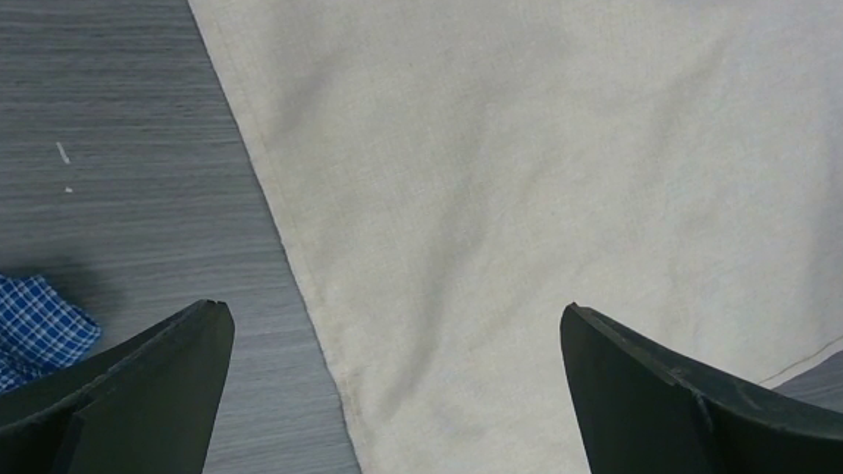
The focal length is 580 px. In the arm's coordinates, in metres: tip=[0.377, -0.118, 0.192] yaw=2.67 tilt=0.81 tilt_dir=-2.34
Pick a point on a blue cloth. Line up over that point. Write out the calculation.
Blue cloth: at (6, 330)
Spot straight below the gripper: (302, 242)
Gap right in the image ≈ -0.135 m
Gap up in the image ≈ -0.033 m
Image right, in the arm's axes = (cos(yaw), sin(yaw)) = (cos(2.67), sin(2.67)) = (-0.891, 0.454)
Image up, in the arm's axes = (-sin(yaw), cos(yaw)) = (-0.454, -0.891)
Move = gap right × image right + gap up × image up = -0.135 × (-0.891, 0.454) + (-0.033) × (-0.454, -0.891) = (0.135, -0.032) m
Goal = tip + move = (0.377, -0.118) + (0.135, -0.032) = (0.512, -0.150) m
Length of the move = √(0.135² + (-0.032)²) = 0.139 m
Already lined up (within 0.02 m)? 0.139 ≥ 0.02, so no
